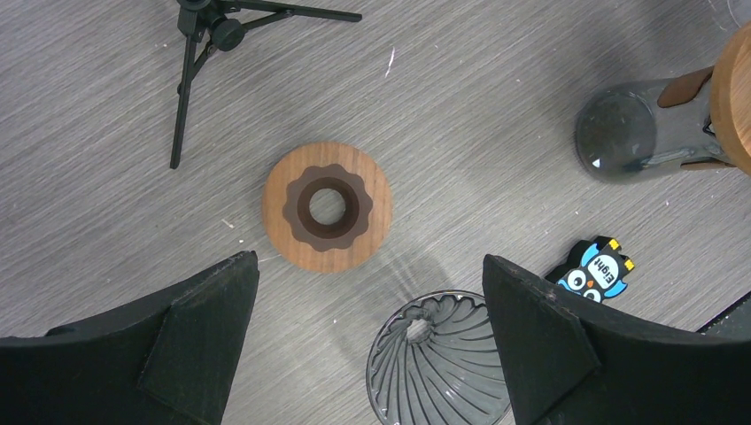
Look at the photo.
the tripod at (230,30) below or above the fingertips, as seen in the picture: above
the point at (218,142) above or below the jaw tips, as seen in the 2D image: above
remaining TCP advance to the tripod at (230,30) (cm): 16.1
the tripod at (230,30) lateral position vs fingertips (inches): 3.5 left
